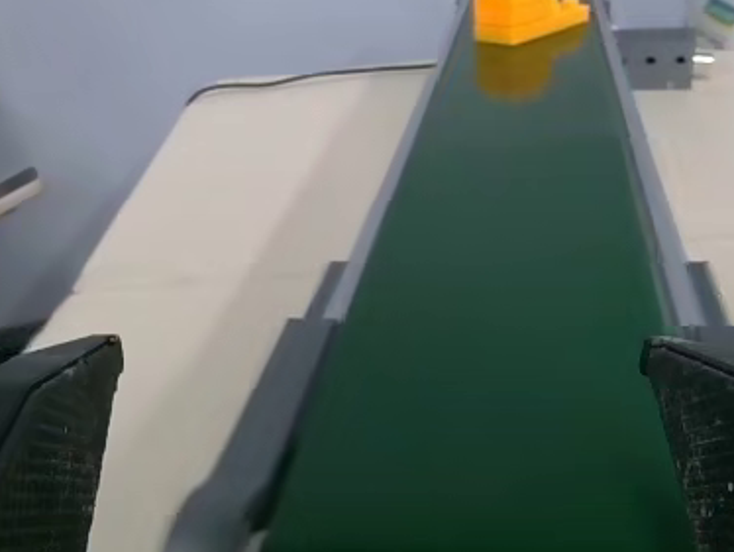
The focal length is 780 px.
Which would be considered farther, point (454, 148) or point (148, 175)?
point (148, 175)

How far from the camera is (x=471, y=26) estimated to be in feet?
1.481

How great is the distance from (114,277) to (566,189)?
9.75 inches

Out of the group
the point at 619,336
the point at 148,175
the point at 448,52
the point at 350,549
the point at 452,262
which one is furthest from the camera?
the point at 148,175

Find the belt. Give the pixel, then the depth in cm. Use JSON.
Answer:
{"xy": [511, 332], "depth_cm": 17.2}

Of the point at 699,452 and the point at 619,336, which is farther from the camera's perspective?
the point at 619,336

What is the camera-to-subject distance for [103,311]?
36.4 centimetres

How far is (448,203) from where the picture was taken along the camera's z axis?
23.7 centimetres

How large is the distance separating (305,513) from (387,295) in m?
0.069

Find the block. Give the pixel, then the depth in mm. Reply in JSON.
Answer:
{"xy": [526, 8], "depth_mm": 412}

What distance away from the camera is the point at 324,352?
0.578 ft

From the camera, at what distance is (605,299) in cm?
18.2

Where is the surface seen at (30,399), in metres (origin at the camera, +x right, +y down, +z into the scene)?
(-0.033, 0.012, 0.073)

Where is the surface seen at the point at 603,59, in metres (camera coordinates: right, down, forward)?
(0.107, -0.098, 0.362)

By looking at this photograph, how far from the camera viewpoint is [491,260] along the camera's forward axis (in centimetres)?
20.4

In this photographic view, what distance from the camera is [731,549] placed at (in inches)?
3.40

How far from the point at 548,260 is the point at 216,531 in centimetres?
11.4

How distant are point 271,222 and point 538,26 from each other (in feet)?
0.577

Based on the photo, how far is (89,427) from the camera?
0.093m
